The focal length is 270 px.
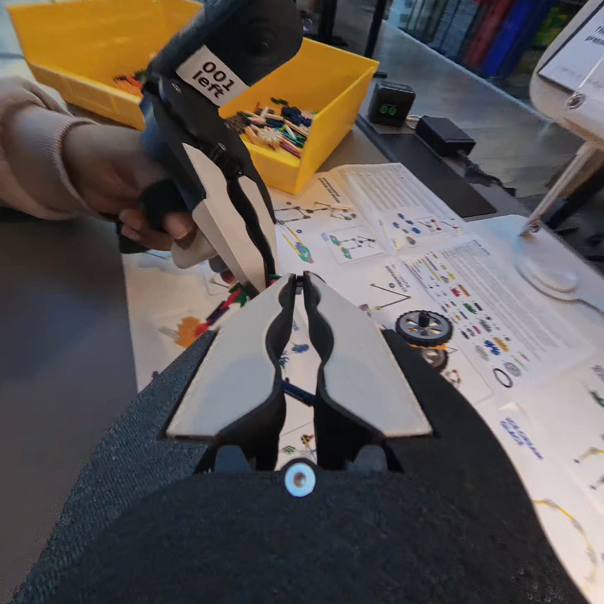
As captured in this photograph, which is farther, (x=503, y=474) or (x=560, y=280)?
(x=560, y=280)

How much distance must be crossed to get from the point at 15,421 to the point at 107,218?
159mm

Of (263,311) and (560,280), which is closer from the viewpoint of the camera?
(263,311)

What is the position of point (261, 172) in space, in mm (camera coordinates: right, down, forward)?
(-54, -169, 357)

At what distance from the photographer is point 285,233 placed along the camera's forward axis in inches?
12.97

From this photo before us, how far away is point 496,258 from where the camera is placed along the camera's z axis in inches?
14.03

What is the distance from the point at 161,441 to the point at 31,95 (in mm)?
293

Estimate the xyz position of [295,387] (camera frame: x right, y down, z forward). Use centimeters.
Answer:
(-0.6, 7.0, 22.4)

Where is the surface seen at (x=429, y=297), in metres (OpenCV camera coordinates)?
(0.141, -0.005, 0.303)

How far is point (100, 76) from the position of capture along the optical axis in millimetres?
462

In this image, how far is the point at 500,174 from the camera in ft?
6.69

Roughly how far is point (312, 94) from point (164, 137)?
481 millimetres

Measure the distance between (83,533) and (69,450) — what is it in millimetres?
184

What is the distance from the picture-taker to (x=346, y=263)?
317mm

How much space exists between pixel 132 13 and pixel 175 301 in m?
0.57

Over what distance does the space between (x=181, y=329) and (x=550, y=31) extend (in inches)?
225.11

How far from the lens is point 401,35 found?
4.36 metres

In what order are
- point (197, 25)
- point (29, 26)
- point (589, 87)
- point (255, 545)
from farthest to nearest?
1. point (29, 26)
2. point (589, 87)
3. point (197, 25)
4. point (255, 545)

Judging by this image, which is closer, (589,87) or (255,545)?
(255,545)

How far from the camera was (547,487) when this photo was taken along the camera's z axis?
0.21 metres

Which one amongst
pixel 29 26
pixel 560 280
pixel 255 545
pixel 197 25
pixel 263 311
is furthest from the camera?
pixel 29 26

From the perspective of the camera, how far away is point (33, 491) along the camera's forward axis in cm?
16.6

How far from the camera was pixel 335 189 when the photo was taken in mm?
397
